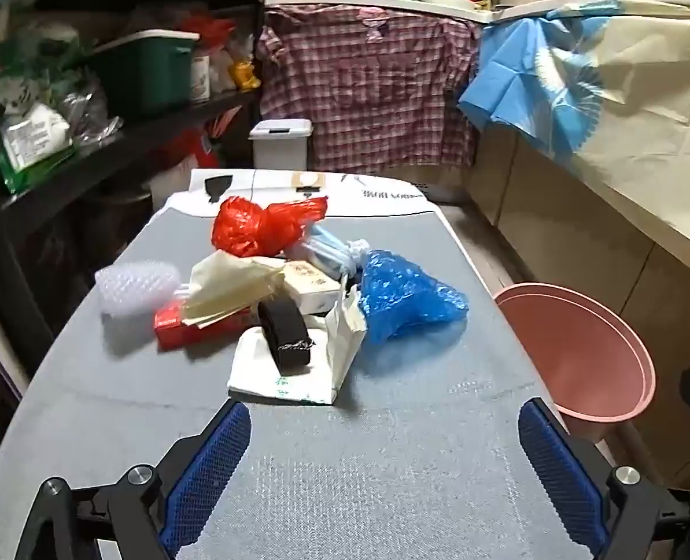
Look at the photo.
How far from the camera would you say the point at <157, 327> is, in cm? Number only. 27.6
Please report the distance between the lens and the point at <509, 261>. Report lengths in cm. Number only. 105.9
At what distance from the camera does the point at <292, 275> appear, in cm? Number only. 33.1
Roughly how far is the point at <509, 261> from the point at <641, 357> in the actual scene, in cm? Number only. 75.1
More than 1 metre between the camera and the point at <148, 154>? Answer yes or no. no
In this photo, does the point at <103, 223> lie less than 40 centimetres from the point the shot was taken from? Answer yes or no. no
